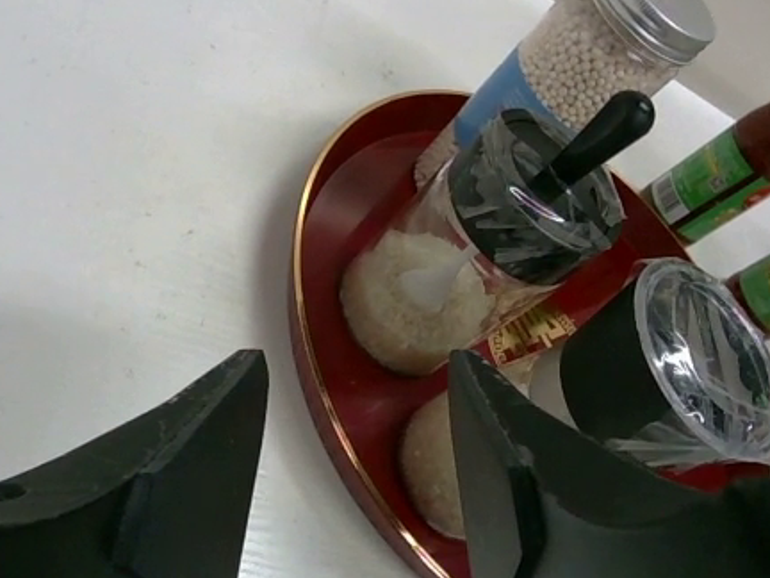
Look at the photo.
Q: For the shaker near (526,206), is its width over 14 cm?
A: no
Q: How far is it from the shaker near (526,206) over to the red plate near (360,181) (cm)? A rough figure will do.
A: About 14 cm.
